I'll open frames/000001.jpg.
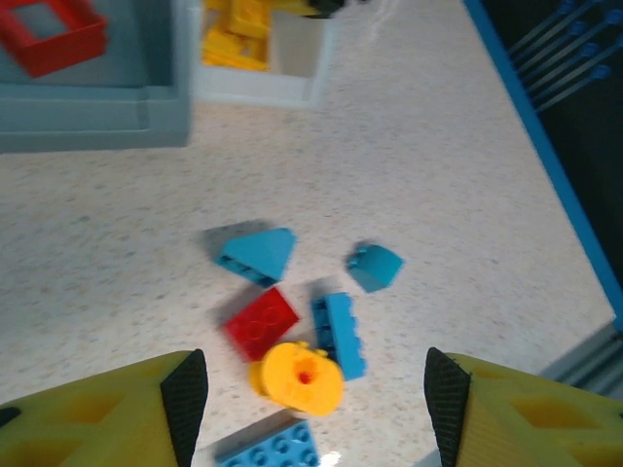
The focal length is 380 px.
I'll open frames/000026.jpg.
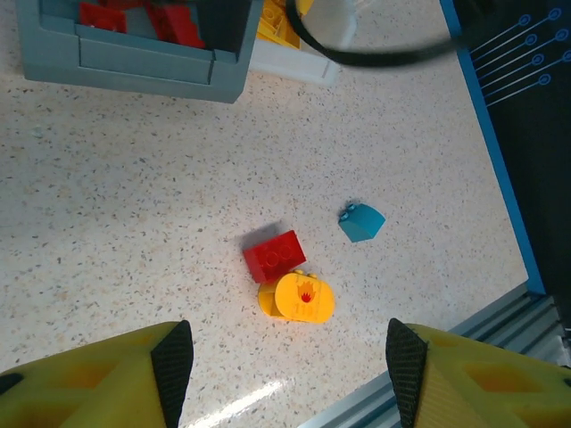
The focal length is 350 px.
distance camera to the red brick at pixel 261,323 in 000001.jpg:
26.7 centimeters
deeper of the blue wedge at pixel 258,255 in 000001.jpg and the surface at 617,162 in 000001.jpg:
The surface at 617,162 in 000001.jpg
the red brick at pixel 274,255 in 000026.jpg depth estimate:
30.6 centimeters
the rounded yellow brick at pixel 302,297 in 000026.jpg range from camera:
30.0 centimeters
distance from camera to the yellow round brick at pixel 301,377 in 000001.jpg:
25.7 centimeters
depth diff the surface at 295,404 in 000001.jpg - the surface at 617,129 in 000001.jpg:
-26.8 centimeters
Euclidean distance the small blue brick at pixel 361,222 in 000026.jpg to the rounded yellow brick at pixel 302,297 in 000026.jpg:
11.3 centimeters
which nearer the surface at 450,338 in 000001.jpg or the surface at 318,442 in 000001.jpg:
The surface at 318,442 in 000001.jpg
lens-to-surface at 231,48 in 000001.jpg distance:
32.8 centimeters
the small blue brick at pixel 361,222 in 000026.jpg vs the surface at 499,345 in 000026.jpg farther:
The surface at 499,345 in 000026.jpg
